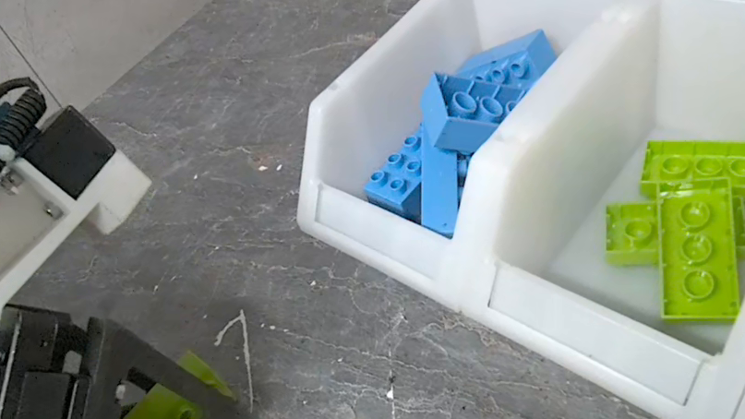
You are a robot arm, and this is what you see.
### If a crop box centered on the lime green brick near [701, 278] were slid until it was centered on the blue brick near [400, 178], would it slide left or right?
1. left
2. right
1.

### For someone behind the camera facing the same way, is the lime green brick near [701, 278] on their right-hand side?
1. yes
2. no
1.

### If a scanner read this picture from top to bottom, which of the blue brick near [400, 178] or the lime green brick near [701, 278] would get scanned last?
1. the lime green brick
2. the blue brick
1.

